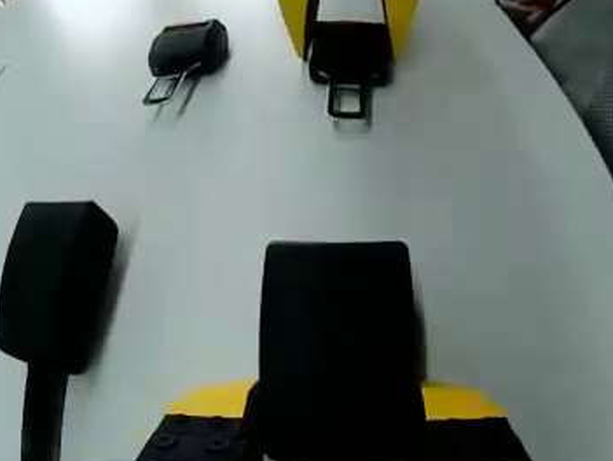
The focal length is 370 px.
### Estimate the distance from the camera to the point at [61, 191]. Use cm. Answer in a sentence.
The distance from the camera to the point at [61, 191] is 18.5 cm.

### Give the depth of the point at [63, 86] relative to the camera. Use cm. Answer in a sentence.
The range from the camera to the point at [63, 86] is 24.9 cm.

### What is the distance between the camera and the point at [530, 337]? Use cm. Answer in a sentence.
The range from the camera to the point at [530, 337] is 12.6 cm.

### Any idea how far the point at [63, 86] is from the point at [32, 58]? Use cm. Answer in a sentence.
The straight-line distance between the point at [63, 86] and the point at [32, 58] is 13.4 cm.

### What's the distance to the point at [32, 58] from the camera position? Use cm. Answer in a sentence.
The range from the camera to the point at [32, 58] is 29.9 cm.

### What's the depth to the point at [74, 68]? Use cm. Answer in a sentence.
As far as I can tell, the point at [74, 68] is 26.3 cm from the camera.

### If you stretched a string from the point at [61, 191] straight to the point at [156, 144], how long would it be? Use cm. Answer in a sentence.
The actual distance between the point at [61, 191] and the point at [156, 144] is close to 6.6 cm.

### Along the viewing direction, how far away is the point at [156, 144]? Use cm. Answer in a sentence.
The z-distance from the camera to the point at [156, 144] is 19.6 cm.

